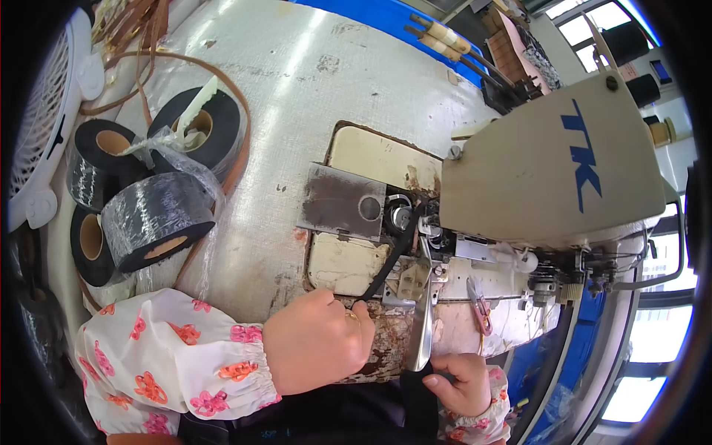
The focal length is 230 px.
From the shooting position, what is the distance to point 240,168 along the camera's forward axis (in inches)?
7.22

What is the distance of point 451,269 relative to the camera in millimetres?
262

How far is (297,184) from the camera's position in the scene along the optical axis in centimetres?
20.7

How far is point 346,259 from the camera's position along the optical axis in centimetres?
21.7

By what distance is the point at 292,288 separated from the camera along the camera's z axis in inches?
7.80

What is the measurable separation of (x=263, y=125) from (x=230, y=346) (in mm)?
195

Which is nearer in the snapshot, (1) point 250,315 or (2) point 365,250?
(1) point 250,315

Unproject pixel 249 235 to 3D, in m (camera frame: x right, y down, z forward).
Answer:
(-0.096, 0.015, 0.188)

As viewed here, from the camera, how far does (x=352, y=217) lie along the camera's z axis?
0.223 m

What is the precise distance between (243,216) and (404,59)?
0.314 meters

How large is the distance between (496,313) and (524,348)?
161.4 cm

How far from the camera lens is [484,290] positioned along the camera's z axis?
287 mm

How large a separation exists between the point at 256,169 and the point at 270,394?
0.614 feet

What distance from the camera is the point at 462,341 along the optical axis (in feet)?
0.861

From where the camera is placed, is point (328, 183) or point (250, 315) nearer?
point (250, 315)

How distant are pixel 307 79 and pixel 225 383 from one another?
11.50 inches

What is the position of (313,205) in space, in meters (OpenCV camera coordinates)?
(-0.040, -0.012, 0.209)

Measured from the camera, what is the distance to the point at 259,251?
19.0 cm

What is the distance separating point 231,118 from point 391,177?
173 millimetres

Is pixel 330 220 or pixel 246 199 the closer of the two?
pixel 246 199

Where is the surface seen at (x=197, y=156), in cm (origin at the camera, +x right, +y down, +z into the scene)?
(-12.3, -4.8, 13.9)
